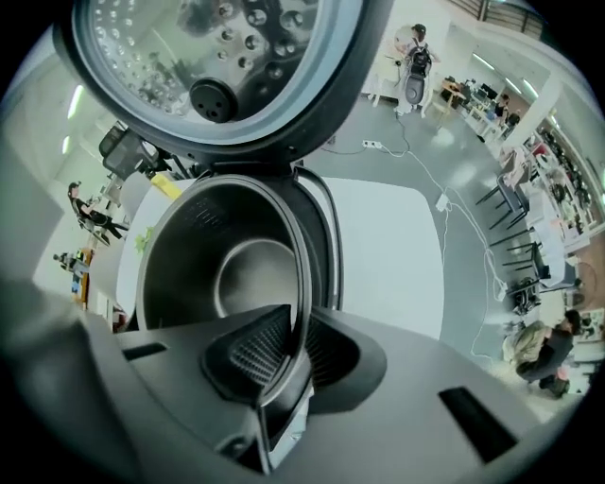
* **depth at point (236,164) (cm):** 14.8
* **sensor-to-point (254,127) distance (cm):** 10.6
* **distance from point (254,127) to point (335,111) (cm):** 7.1
